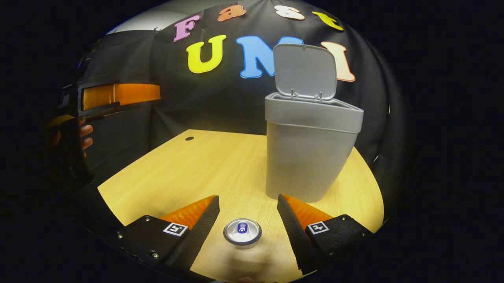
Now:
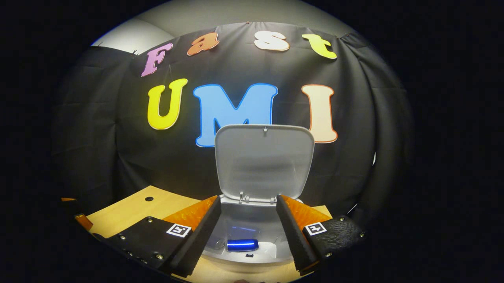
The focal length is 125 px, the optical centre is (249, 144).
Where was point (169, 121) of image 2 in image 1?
[212, 64]
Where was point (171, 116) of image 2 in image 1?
[214, 60]
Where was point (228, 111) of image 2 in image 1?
[266, 52]
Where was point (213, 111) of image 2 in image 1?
[254, 52]
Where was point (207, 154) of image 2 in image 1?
[249, 86]
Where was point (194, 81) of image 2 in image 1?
[233, 35]
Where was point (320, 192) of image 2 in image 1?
hidden
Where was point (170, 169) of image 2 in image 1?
[212, 106]
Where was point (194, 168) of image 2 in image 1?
[237, 100]
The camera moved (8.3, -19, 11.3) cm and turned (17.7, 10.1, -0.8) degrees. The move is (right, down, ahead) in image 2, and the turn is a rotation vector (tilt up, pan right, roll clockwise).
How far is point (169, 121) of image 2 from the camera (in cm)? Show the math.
Match in image 1: (212, 64)
Lens distortion: too large to triangulate
Depth: about 50.1 cm
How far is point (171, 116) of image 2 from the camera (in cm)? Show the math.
Match in image 1: (214, 60)
Lens distortion: too large to triangulate
Depth: about 49.7 cm
